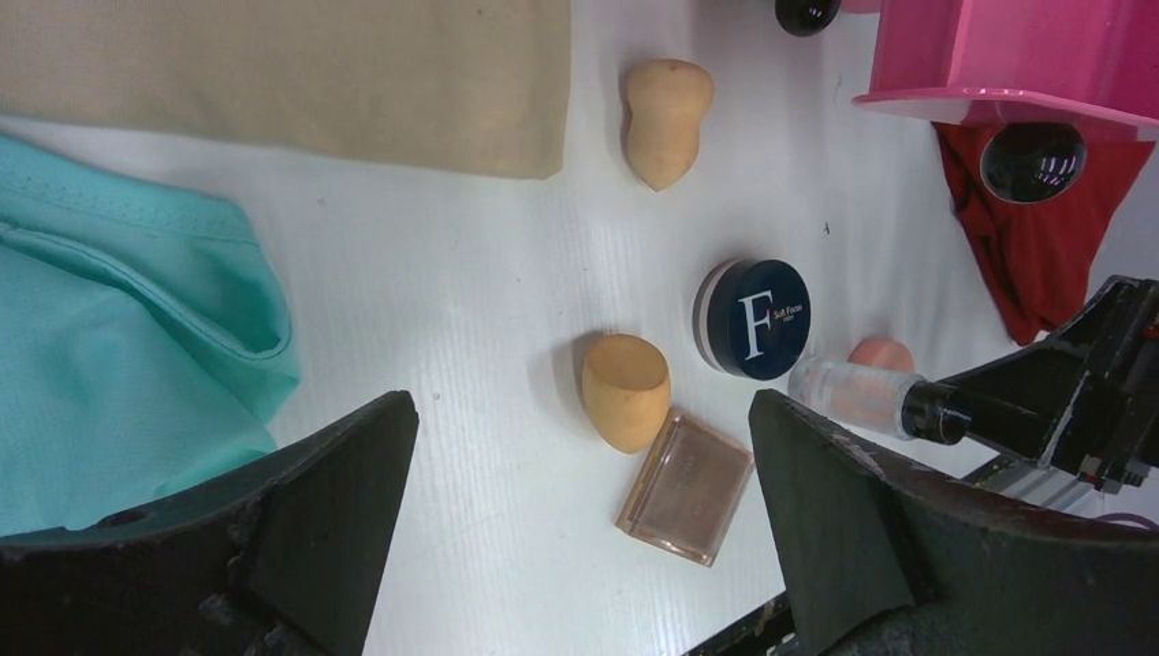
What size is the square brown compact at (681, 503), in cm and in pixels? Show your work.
Physical span ≈ 6.7 cm
Opposite edges: (662, 549), (712, 431)
Span in pixels = sqrt((712 - 662)^2 + (549 - 431)^2) = 128 px
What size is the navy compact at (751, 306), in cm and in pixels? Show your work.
Physical span ≈ 6.0 cm
Opposite edges: (751, 260), (751, 377)
Span in pixels = 377 - 260 = 117 px
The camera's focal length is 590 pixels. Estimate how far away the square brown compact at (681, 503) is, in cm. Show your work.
Depth = focal length * physical span / span in pixels = 590 * 6.7 / 128 = 30.9 cm
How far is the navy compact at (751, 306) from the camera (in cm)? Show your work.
Depth = focal length * physical span / span in pixels = 590 * 6.0 / 117 = 30.3 cm
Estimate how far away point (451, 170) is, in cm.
23.1
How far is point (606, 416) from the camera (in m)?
0.257
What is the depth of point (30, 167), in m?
0.167
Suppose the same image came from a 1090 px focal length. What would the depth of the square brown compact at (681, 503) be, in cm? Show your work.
Depth = focal length * physical span / span in pixels = 1090 * 6.7 / 128 = 57.1 cm
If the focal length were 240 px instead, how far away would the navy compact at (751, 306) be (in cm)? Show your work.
Depth = focal length * physical span / span in pixels = 240 * 6.0 / 117 = 12.3 cm
